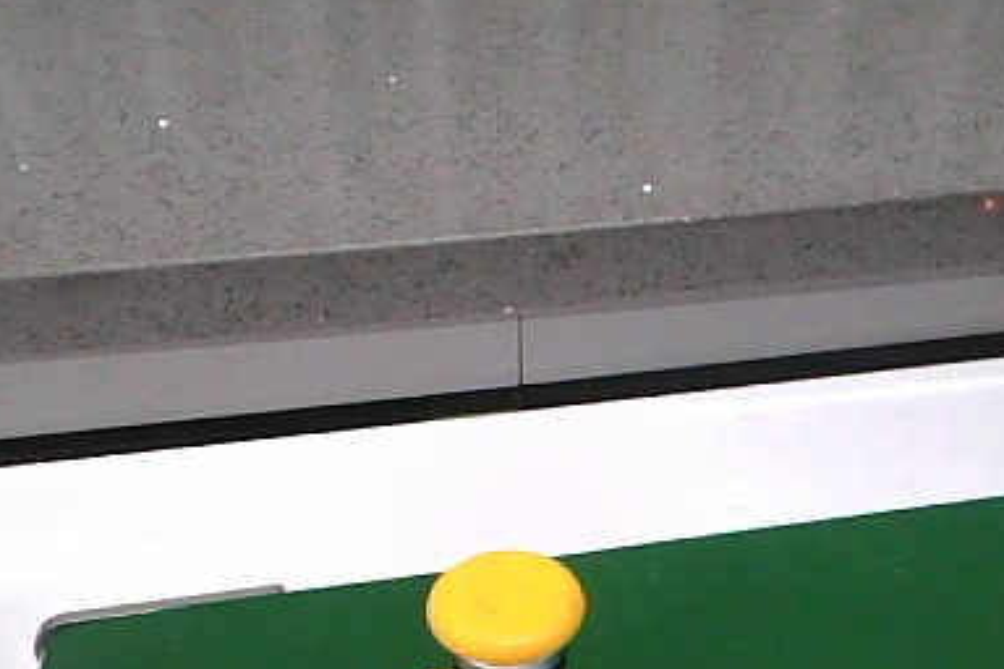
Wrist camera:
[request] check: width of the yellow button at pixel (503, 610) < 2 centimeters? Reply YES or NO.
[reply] NO
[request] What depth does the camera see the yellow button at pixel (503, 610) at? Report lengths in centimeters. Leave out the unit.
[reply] 32.6
